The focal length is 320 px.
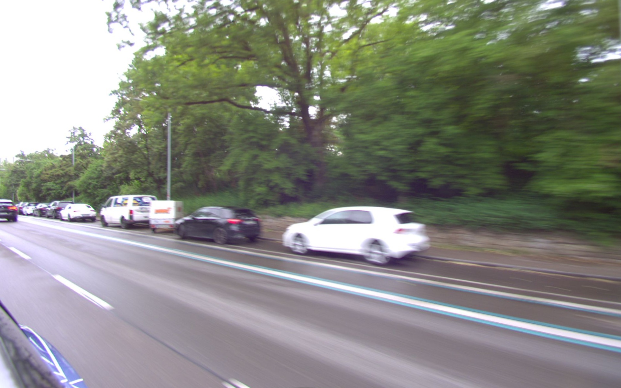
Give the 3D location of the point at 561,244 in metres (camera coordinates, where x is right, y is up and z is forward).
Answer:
(7.08, -1.38, 8.91)

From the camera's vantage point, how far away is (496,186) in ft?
35.0

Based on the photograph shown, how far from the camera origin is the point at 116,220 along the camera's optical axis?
19.6m

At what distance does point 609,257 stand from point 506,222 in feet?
7.71

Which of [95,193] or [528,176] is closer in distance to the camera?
[528,176]

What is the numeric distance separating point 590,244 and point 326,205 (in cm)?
974

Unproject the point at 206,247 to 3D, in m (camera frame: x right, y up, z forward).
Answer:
(-3.63, -1.94, 11.79)

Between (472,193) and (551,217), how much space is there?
360 cm

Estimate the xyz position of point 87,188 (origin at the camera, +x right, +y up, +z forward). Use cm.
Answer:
(-2192, 49, 3239)

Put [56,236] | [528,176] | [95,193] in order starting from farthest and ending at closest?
[95,193] > [56,236] > [528,176]

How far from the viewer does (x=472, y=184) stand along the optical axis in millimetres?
11212

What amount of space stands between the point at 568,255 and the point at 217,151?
20581mm

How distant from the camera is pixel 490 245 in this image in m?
9.96

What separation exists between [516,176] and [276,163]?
1072 centimetres

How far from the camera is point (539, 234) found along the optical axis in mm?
9242

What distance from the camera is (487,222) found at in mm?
10017

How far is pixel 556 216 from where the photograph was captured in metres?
9.16

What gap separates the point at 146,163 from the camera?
27.6 metres

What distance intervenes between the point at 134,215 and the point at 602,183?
20509 mm

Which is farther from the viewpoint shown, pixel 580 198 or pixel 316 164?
pixel 316 164

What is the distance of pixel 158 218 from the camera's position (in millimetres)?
16341

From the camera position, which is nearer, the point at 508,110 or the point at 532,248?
the point at 532,248

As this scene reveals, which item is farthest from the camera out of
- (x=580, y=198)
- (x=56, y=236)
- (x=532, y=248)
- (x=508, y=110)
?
(x=56, y=236)
